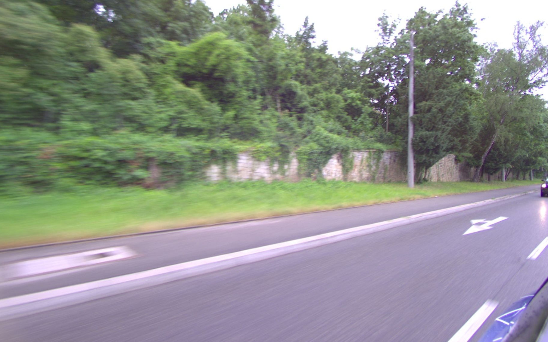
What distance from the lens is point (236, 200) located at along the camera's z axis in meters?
10.5

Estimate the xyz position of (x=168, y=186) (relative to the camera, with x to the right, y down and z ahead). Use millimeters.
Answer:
(-3897, 567, 10965)

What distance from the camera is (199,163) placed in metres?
12.7

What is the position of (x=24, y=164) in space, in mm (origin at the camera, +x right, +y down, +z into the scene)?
(-7385, -199, 8629)

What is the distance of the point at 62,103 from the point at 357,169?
1729 cm

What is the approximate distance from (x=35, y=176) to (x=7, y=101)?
10.3 ft

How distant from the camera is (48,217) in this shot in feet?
22.2

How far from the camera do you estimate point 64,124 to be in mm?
9816

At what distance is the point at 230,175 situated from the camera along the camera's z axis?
1396 cm

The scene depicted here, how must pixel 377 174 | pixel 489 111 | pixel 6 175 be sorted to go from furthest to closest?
pixel 489 111 → pixel 377 174 → pixel 6 175

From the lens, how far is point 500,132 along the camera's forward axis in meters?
33.4

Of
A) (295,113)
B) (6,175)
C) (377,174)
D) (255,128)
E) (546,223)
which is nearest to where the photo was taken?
(6,175)

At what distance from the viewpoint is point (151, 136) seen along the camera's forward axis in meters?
12.1

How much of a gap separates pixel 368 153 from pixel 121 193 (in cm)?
1764

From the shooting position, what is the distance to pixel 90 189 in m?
9.45

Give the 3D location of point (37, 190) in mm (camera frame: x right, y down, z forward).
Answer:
(-7263, 582, 8986)

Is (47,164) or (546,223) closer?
(47,164)

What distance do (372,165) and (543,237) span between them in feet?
50.5

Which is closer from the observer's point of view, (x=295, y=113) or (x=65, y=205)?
(x=65, y=205)

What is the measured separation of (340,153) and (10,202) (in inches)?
659

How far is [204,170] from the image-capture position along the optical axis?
1303 centimetres

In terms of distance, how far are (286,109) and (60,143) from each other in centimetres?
1203

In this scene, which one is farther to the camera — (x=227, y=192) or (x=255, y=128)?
(x=255, y=128)
